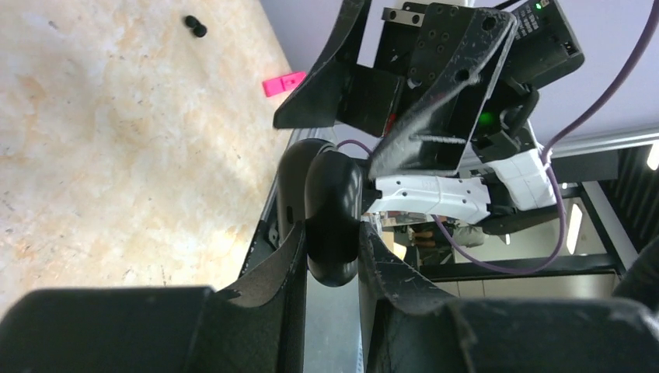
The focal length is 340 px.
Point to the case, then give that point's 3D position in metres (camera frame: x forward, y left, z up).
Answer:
(329, 210), at (0.128, 0.002, -0.009)

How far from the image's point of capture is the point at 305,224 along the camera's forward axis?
0.453 feet

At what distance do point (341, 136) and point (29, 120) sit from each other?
676 mm

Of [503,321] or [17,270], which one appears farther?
[17,270]

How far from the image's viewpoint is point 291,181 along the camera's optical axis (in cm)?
15.2

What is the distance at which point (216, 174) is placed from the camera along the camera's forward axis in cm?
41.1

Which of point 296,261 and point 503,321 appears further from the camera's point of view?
point 296,261

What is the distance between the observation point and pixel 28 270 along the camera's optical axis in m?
0.220

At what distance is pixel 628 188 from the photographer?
3.664 meters

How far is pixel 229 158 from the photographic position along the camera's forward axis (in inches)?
17.31

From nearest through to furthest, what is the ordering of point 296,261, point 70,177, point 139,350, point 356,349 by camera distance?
point 139,350 < point 296,261 < point 70,177 < point 356,349

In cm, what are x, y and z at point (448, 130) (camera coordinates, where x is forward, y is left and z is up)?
(22.3, -7.5, 3.7)

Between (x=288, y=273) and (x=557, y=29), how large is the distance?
0.270 m

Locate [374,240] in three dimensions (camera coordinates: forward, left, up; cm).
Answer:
(12.1, -1.4, -1.9)

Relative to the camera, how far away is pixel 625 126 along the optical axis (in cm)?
72.2

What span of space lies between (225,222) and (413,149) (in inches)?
11.32

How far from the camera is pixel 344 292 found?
0.749 meters
